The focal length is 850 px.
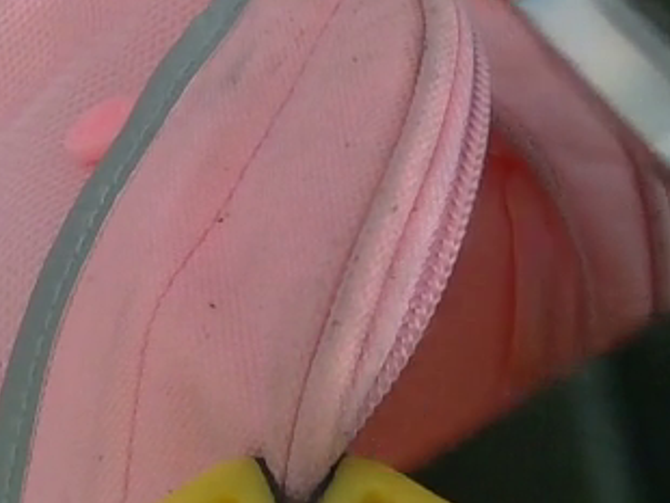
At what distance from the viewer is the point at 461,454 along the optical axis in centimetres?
10.8

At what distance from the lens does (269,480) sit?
0.287ft

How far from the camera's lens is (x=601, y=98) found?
12.3 centimetres

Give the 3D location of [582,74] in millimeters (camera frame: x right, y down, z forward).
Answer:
(36, -26, 123)

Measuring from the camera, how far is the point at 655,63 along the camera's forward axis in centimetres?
11.9

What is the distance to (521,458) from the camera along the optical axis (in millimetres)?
103

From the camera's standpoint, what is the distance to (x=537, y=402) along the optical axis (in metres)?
0.10

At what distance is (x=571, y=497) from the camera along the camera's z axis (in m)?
0.10

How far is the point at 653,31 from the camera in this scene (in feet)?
0.39

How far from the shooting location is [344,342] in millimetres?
92
